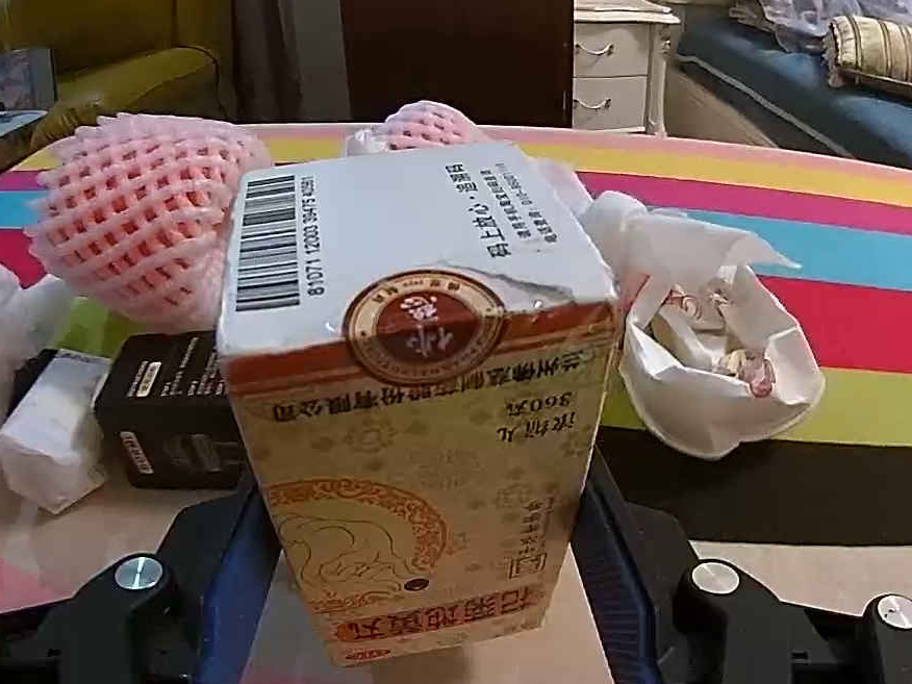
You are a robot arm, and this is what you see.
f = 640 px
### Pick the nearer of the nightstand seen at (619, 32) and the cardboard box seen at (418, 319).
the cardboard box

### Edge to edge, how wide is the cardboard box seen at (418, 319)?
~4.9 cm

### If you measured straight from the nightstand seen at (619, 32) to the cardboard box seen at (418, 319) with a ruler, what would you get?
~163.6 cm

